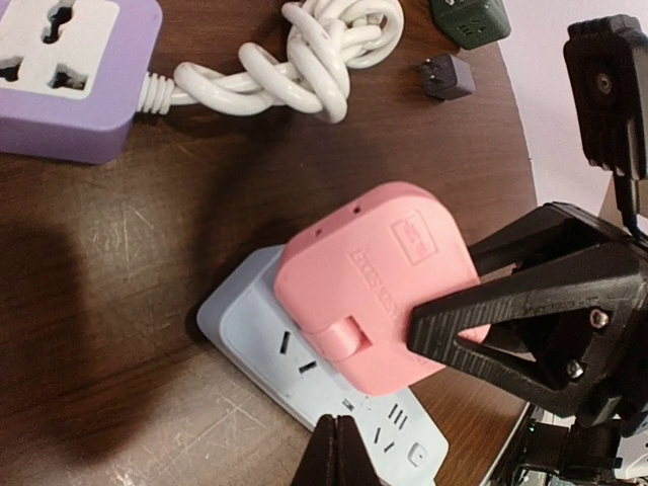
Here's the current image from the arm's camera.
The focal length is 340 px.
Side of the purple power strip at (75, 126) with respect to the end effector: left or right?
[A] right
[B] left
B
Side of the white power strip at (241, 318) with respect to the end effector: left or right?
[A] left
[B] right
A
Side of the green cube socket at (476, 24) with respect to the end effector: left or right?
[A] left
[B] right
B
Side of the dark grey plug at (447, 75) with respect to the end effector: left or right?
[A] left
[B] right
B
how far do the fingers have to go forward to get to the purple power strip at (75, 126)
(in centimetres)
0.8 cm
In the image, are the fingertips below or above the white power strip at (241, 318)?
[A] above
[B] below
B
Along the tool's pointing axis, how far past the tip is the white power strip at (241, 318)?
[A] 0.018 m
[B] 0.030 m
A
